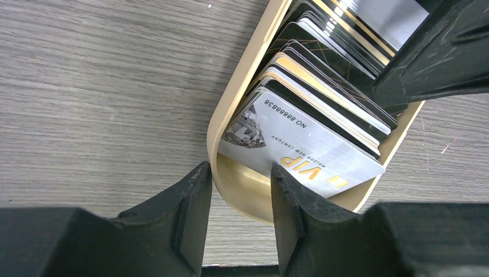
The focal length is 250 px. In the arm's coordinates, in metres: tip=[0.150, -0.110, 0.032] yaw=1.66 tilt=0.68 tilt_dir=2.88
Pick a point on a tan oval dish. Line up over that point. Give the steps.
Tan oval dish: at (243, 186)
Going straight down, the gripper lands at: (237, 166)
Offset right in the image ≈ 0.002 m
Offset up in the image ≈ -0.011 m
Image right, in the arm's axes = (cos(yaw), sin(yaw)) = (cos(1.66), sin(1.66)) = (-0.089, 0.996)
Image up, in the arm's axes = (-sin(yaw), cos(yaw)) = (-0.996, -0.089)
Move = offset right × image right + offset up × image up = 0.002 × (-0.089, 0.996) + (-0.011) × (-0.996, -0.089) = (0.011, 0.003) m
Goal = tip + move = (0.150, -0.110) + (0.011, 0.003) = (0.161, -0.107) m
Distance to move = √(0.011² + 0.003²) = 0.011 m
Lined up already (within 0.02 m)? 0.011 < 0.02, so yes
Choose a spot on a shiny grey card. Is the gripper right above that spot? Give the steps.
Shiny grey card: at (274, 135)
Going straight down, the gripper lands at: (237, 166)
Offset right in the image ≈ 0.014 m
Offset up in the image ≈ 0.024 m
Image right, in the arm's axes = (cos(yaw), sin(yaw)) = (cos(1.66), sin(1.66)) = (-0.089, 0.996)
Image up, in the arm's axes = (-sin(yaw), cos(yaw)) = (-0.996, -0.089)
Move = offset right × image right + offset up × image up = 0.014 × (-0.089, 0.996) + 0.024 × (-0.996, -0.089) = (-0.025, 0.012) m
Goal = tip + move = (0.150, -0.110) + (-0.025, 0.012) = (0.125, -0.098) m
Distance to move = √((-0.025)² + 0.012²) = 0.028 m
Lined up (within 0.02 m)? 0.028 ≥ 0.02, so no
